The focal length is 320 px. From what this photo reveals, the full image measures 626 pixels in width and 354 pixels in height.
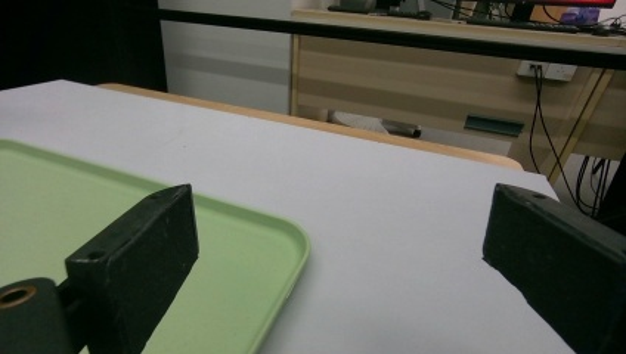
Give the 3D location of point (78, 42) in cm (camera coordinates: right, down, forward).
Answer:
(-73.7, -43.1, 100.6)

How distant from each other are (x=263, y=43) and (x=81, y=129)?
1.136m

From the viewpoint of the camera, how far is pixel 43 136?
372 mm

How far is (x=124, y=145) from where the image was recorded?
367 millimetres

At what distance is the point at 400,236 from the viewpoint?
253 millimetres

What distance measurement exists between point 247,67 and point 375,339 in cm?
147.5

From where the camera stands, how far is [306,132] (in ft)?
1.440

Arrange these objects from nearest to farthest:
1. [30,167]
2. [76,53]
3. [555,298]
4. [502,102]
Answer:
[555,298] → [30,167] → [76,53] → [502,102]

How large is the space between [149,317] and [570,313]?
9.3 centimetres

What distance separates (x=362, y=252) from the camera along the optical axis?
0.767 ft

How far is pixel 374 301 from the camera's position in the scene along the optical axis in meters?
0.195

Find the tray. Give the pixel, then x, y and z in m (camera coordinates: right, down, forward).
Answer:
[111,192], at (-0.174, 0.013, 0.276)

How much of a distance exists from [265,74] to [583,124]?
4.063 feet

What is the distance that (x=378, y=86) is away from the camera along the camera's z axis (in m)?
1.318

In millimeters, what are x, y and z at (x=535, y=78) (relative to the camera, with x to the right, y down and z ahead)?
(769, -341, 1093)

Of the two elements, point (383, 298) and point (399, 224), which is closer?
point (383, 298)

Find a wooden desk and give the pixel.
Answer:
(412,81)

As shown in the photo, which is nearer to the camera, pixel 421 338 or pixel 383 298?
pixel 421 338

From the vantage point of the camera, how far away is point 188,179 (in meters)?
0.308
